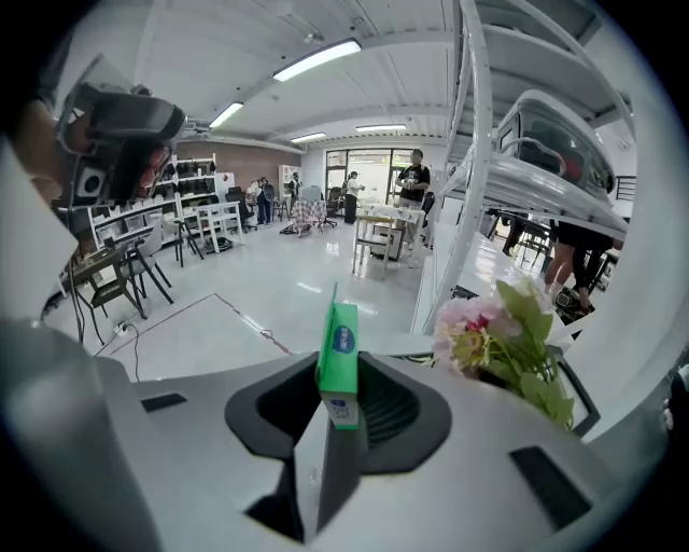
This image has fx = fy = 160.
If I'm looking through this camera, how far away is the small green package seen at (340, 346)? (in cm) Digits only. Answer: 9.8
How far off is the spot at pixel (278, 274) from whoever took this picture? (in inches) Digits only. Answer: 75.3
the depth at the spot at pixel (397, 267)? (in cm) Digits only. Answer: 222.8
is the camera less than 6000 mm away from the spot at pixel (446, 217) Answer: yes
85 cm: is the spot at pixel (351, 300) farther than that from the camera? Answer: yes
